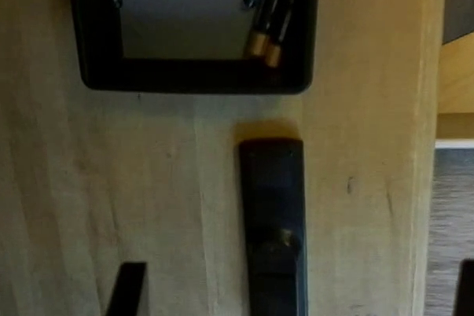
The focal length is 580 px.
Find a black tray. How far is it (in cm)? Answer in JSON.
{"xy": [194, 77], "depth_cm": 43.1}
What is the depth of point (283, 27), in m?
0.417
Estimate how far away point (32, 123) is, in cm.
52.5
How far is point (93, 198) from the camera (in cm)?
53.8
